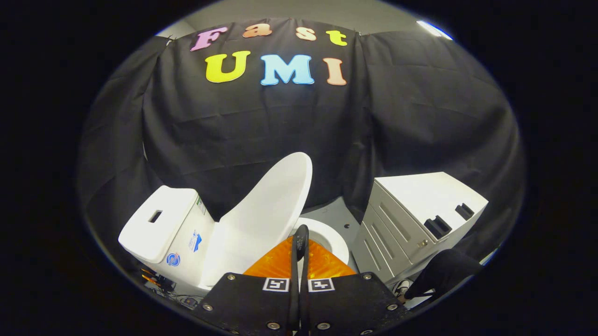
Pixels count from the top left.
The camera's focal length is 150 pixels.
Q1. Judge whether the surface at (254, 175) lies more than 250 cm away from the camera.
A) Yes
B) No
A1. B

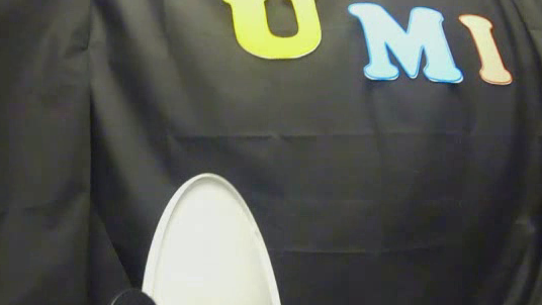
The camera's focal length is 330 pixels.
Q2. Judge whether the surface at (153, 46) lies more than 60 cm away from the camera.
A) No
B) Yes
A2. B

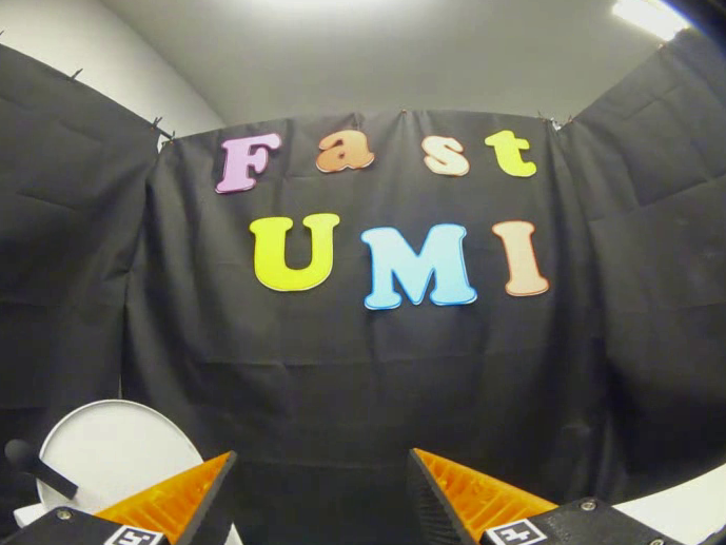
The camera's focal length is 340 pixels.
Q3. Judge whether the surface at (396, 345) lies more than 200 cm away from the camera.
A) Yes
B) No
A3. B

